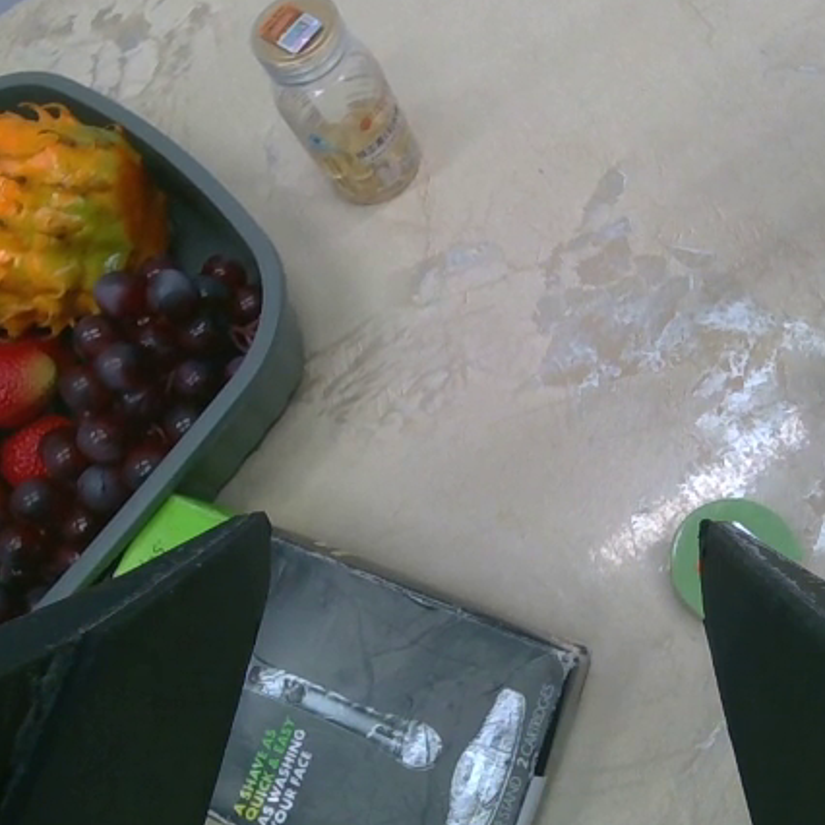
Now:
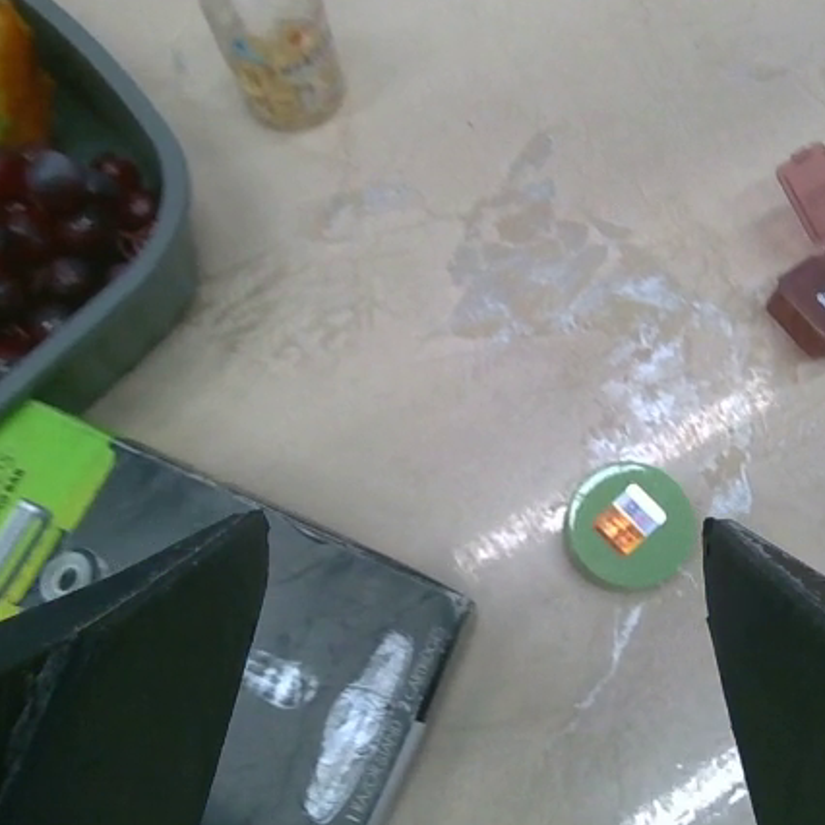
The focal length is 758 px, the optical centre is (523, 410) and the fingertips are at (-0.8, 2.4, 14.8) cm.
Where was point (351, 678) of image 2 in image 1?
[472, 737]
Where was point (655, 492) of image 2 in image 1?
[758, 527]
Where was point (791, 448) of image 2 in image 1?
out of view
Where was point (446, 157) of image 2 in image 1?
[521, 208]
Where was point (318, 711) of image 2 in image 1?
[444, 769]
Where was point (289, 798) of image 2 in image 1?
out of view
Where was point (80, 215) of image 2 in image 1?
[197, 321]
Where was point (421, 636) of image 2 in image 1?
[532, 694]
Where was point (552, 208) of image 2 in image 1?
[629, 244]
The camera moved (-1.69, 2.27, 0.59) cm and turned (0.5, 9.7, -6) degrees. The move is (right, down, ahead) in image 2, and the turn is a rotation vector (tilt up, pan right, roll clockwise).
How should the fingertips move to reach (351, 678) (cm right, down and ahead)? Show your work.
Same point in image 1: (472, 737)
Lens distortion: small
Corrected for the turn = (472, 737) rotated by (-0.5, -9.7, 6) degrees = (304, 741)
Disparity in y = 741 - 678 = 63 px
Pixels from centre = 741 - 410 = 331 px
Depth = (focal length * move down - pixels from centre * move ahead) / disparity = (758 * 2.27 - 331 * 0.59) / 63 = (1720.66 - 195.29) / 63 = 1525.37 / 63 = 24.2 cm
Right of the camera = (x - centre x) * depth / focal length = (351 - 523) * 24.2 / 758 = -5.5 cm
Down from the camera = (y - centre y) * depth / focal length = (678 - 410) * 24.2 / 758 = 8.6 cm
From the fingertips = (right, down, depth) - fingertips = (-5.5, 8.6, 24.2) - (-0.8, 2.4, 14.8) = (-4.7, 6.2, 9.4) cm
If I closed now, would that point be between the fingertips? no
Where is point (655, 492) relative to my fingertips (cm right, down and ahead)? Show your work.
Same point in image 1: (758, 527)
Lens distortion: small
Corrected for the turn = (758, 527) rotated by (-0.5, -9.7, 6) degrees = (610, 546)
Disparity in y = 546 - 492 = 54 px
Pixels from centre = 546 - 410 = 136 px
Depth = (focal length * move down - pixels from centre * move ahead) / disparity = (758 * 2.27 - 136 * 0.59) / 54 = (1720.66 - 80.24) / 54 = 1640.42 / 54 = 30.4 cm
Right of the camera = (x - centre x) * depth / focal length = (655 - 523) * 30.4 / 758 = 5.3 cm
Down from the camera = (y - centre y) * depth / focal length = (492 - 410) * 30.4 / 758 = 3.3 cm
From the fingertips = (right, down, depth) - fingertips = (5.3, 3.3, 30.4) - (-0.8, 2.4, 14.8) = (6.1, 0.9, 15.6) cm
If I closed now, would that point be between the fingertips? no
